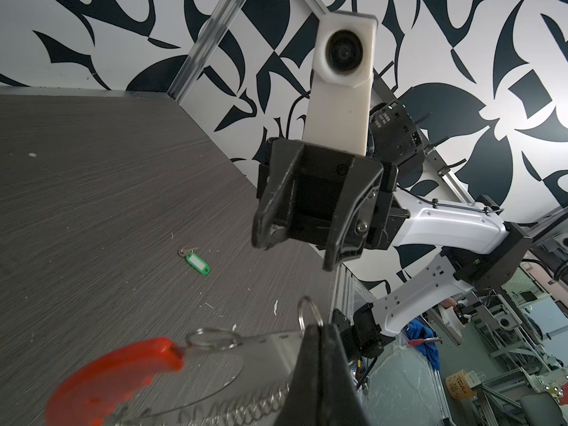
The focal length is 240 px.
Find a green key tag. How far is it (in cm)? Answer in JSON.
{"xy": [193, 259], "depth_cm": 43.8}
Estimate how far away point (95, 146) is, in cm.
43.1
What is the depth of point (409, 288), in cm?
45.9
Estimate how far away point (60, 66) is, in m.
0.44
